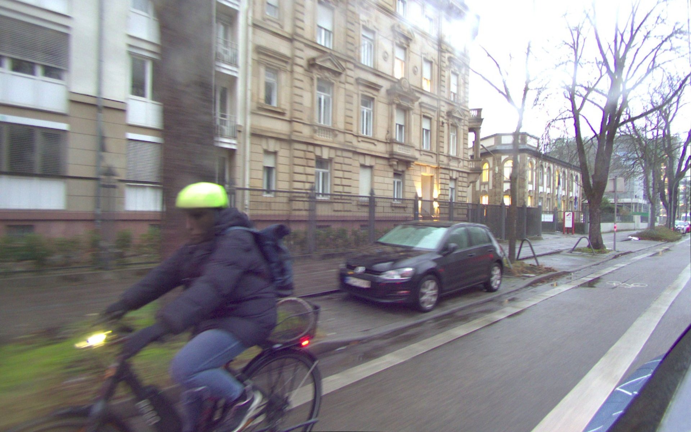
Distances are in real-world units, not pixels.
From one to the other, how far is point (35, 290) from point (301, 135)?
12.3 meters

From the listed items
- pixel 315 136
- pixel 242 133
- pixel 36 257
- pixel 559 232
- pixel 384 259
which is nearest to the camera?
pixel 384 259

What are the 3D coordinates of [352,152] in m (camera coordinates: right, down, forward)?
(0.63, -3.11, 19.38)

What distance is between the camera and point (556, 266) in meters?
10.3

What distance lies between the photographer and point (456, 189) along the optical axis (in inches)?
1066

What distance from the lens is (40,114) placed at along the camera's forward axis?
10822mm

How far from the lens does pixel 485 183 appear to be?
38681 millimetres

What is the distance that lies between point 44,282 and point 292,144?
11780 millimetres

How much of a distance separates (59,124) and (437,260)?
39.7 ft

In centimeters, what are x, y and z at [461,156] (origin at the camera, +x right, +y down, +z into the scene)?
(905, -404, 2683)

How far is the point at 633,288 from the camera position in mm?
7745

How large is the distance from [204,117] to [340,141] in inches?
605

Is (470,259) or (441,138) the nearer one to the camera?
(470,259)

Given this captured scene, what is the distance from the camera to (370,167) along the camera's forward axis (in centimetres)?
2092

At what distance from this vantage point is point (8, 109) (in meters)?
10.3

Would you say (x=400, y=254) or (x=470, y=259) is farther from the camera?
(x=470, y=259)

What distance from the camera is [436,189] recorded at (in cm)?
2511

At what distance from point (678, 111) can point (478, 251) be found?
1532 inches

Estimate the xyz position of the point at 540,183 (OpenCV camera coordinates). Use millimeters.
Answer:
(21219, -2940, 38015)

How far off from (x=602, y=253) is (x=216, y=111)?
658 inches

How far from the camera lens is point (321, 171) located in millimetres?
18309

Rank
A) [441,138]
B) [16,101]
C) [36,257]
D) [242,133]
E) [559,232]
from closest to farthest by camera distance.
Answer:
[36,257] → [16,101] → [242,133] → [441,138] → [559,232]
